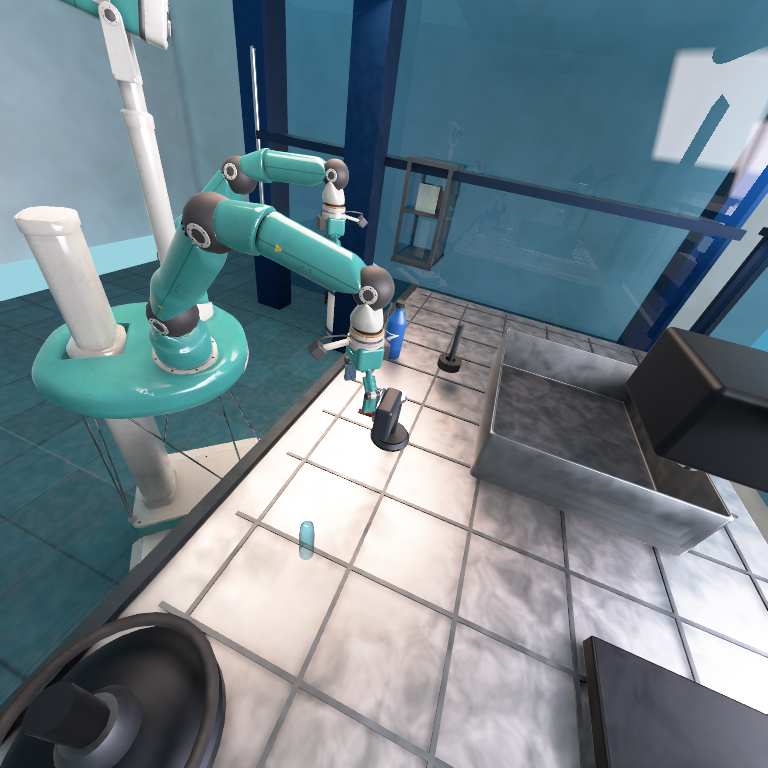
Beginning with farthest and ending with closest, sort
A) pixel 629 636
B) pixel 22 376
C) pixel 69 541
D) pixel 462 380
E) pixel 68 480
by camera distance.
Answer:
pixel 22 376, pixel 68 480, pixel 69 541, pixel 462 380, pixel 629 636

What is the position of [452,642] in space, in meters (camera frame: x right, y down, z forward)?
(0.116, 0.437, 0.557)

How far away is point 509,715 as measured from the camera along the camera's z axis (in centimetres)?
49.9

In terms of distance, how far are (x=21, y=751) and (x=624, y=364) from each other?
1.55 m

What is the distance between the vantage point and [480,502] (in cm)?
79.4

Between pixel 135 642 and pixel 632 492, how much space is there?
922 mm

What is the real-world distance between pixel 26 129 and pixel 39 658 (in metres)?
4.26

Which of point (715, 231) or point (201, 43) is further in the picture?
point (201, 43)

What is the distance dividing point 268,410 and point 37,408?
4.065ft

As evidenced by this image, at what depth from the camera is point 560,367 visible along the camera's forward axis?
1.24 metres

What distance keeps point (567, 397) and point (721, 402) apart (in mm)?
789

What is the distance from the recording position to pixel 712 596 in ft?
2.28

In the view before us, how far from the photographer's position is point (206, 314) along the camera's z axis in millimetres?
1097

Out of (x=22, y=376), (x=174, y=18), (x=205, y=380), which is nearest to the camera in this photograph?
(x=205, y=380)

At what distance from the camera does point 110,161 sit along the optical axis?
3.64m

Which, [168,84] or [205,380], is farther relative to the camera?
[168,84]

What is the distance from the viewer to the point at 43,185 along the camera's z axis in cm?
319.9

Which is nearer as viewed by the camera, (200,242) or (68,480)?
(200,242)

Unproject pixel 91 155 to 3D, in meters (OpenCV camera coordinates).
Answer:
(-3.076, -2.403, 3.469)

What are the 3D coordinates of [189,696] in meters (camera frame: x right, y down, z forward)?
(-0.249, 0.400, 0.423)

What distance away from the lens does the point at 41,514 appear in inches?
55.97

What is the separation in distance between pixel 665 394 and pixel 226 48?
17.714 ft

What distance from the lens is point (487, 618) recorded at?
599 millimetres
